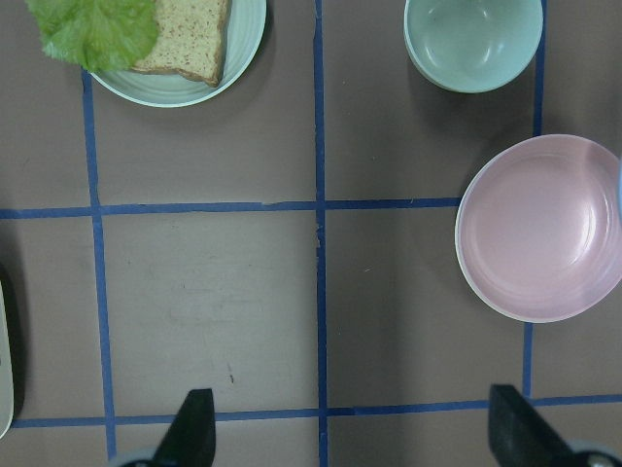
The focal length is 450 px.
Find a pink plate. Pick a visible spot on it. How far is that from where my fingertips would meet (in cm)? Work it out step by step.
Where the fingertips would meet: pixel (348, 397), depth ≈ 16.0 cm
Pink plate: pixel (538, 233), depth ≈ 50.5 cm
Ahead = object depth - fingertip depth = 50.5 - 16.0 = 34.5 cm
Right of the fingertips ≈ 24.0 cm
Down from the fingertips ≈ -6.0 cm
Distance = sqrt(ahead^2 + right^2 + down^2) = sqrt(34.5^2 + 24.0^2 + (-6.0)^2) = 42.5 cm
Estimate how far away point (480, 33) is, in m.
0.477
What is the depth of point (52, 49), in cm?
42.8
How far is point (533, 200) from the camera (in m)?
0.500
